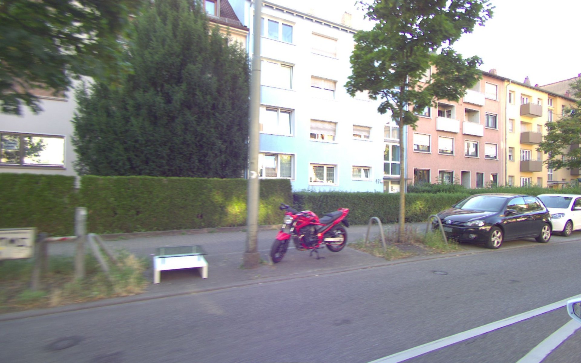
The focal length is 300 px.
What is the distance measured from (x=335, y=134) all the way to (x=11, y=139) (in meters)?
17.0

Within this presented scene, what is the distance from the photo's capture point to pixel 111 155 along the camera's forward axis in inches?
384

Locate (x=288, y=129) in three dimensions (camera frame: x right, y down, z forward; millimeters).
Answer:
(-273, -3404, 19293)

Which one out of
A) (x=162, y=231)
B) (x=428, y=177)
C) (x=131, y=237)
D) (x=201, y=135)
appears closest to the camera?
(x=131, y=237)

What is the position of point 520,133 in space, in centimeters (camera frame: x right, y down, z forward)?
(2322, -496, 3042)

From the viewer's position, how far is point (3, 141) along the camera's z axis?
13.0 metres

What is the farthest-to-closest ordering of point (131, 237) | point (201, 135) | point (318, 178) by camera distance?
point (318, 178) → point (201, 135) → point (131, 237)

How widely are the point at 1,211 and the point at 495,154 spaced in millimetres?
34973

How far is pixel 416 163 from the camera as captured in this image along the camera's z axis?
2415 centimetres

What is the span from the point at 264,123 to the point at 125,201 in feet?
35.6

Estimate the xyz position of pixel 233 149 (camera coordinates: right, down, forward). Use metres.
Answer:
(-2.39, -1.31, 11.97)

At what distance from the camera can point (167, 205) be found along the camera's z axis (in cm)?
914

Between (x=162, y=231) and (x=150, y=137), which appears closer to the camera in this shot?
(x=162, y=231)

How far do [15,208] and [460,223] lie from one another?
11657mm

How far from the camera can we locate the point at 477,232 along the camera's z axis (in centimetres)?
826

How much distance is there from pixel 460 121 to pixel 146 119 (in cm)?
2613

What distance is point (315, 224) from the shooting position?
6.38 meters

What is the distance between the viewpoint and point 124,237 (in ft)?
27.5

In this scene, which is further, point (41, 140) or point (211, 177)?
point (41, 140)

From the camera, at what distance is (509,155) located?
100 feet

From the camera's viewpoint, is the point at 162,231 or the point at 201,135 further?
the point at 201,135

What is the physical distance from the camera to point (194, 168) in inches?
432

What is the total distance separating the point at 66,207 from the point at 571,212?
16849 millimetres
